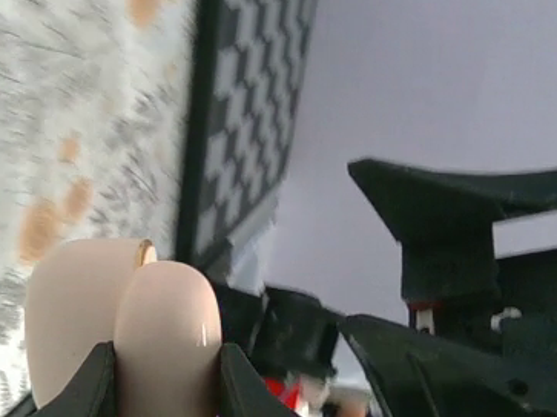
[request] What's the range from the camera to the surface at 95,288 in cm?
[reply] ~14.5 cm
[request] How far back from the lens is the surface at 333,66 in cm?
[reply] ~85.4 cm
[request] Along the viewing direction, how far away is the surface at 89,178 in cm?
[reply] ~41.4 cm
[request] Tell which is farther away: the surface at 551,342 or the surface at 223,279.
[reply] The surface at 223,279
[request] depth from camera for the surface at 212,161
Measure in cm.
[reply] ~57.7 cm
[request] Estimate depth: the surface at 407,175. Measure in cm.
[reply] ~34.9 cm
